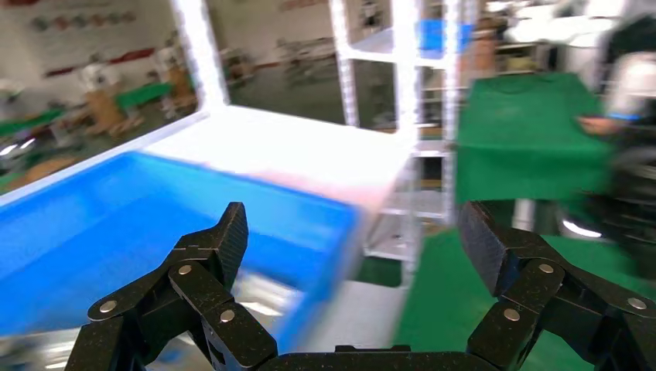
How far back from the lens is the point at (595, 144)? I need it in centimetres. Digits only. 111.8
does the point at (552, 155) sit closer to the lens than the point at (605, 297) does no
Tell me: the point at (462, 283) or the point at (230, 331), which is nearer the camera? point at (230, 331)
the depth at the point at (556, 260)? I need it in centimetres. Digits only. 10.9
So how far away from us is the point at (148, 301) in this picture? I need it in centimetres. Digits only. 9.8
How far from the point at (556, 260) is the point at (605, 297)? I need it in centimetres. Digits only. 1.8
